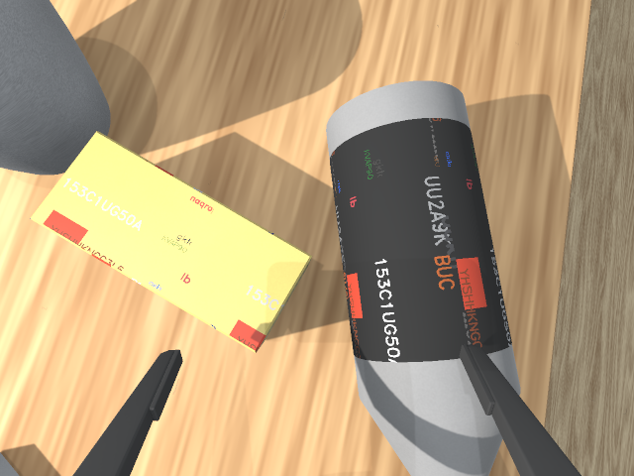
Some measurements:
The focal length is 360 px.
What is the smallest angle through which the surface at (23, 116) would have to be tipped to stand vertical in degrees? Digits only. 6
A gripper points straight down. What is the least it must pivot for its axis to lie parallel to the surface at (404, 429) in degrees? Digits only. 38
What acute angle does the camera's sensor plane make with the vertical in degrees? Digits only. 79
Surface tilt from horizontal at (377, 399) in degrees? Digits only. 61
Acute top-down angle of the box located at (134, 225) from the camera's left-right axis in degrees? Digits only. 30
